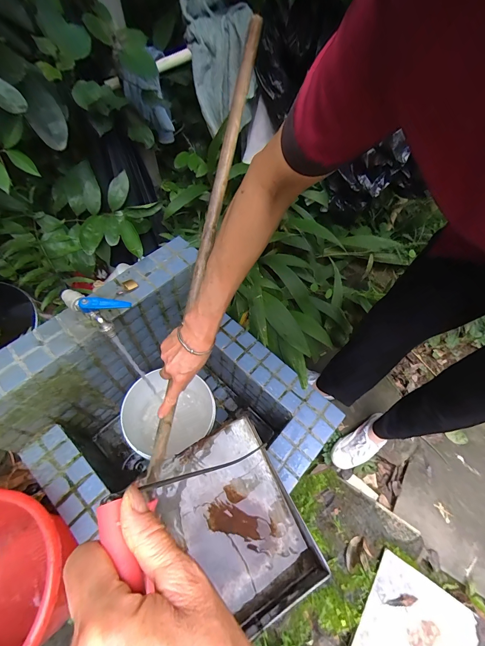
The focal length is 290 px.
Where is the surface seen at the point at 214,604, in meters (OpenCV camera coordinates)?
(-0.013, 0.127, 0.129)

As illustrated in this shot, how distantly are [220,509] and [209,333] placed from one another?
0.435 meters

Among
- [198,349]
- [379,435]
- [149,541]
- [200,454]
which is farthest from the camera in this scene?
[379,435]

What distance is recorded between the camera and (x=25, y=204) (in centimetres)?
68.2

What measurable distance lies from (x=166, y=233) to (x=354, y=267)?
2.059 ft

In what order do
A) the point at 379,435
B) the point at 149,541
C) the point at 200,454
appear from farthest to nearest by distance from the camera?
the point at 379,435 → the point at 200,454 → the point at 149,541

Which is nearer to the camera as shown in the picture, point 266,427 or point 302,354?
point 302,354

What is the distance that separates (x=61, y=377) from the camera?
24.09 inches

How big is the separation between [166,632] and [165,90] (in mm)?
889

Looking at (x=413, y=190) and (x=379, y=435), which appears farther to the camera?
(x=379, y=435)

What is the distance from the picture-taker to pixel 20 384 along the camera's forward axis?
1.761ft

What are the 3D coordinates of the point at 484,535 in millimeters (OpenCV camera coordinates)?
(727, 643, 879)

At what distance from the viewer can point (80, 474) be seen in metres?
0.639

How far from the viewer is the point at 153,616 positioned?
119 mm

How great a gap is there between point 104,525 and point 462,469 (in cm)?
118.2

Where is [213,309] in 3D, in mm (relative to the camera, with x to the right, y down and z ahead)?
(-40, -19, 409)

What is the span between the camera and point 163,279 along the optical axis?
0.676m

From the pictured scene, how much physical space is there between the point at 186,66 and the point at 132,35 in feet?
0.525

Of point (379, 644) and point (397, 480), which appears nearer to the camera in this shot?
point (379, 644)

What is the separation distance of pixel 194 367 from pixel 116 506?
0.287 m

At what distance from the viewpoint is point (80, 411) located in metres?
0.757

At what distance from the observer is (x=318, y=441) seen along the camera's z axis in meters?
0.705

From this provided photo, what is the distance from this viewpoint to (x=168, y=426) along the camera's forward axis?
0.478m
